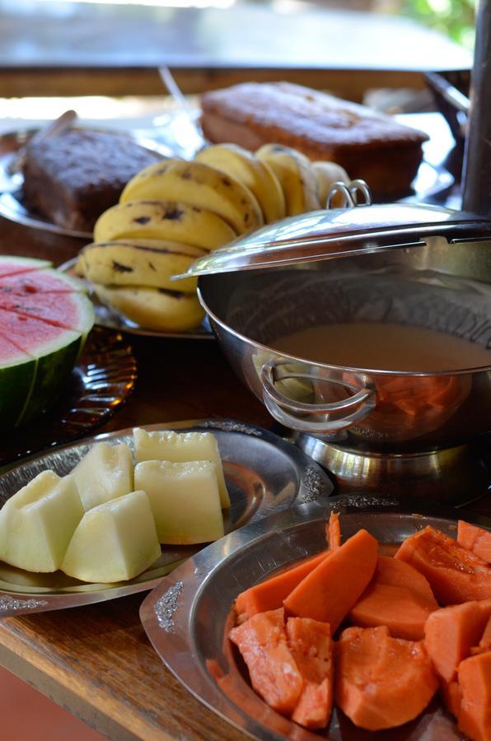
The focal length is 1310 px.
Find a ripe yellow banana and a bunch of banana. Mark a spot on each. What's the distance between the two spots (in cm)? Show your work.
Ripe yellow banana: at (197, 191), depth ≈ 104.6 cm
Bunch of banana: at (193, 223), depth ≈ 102.8 cm
Difference in the image plane ≈ 2.8 cm
Depth difference = 104.6 - 102.8 = 1.8 cm
Total distance = sqrt(difference in the image plane^2 + depth difference^2) = sqrt(2.8^2 + 1.8^2) = 3.3 cm
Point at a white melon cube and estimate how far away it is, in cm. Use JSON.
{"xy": [114, 541], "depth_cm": 78.9}
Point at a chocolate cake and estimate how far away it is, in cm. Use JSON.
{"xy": [316, 132], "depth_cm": 141.8}
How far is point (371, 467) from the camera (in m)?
0.882
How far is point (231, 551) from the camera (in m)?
0.795
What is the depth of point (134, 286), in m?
1.037
